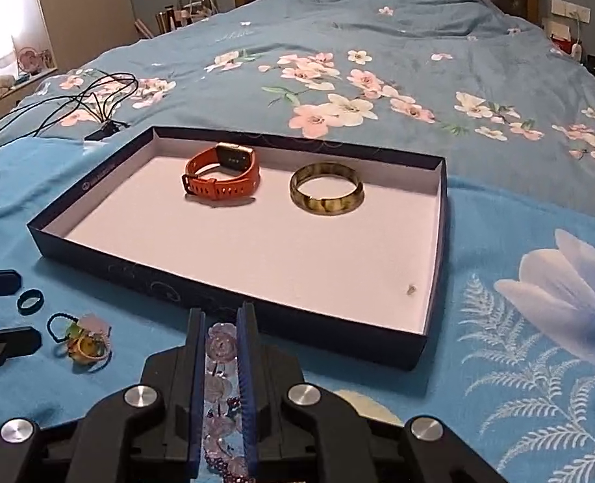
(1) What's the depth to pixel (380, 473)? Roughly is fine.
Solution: 3 inches
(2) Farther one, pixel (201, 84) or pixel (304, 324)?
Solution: pixel (201, 84)
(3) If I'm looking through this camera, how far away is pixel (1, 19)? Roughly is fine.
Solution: 70 inches
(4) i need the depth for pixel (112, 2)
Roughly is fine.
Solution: 89 inches
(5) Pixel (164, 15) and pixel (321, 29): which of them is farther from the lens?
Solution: pixel (164, 15)
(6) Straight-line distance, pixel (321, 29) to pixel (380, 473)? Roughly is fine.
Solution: 47 inches
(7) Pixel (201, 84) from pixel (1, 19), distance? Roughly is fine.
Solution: 91 inches
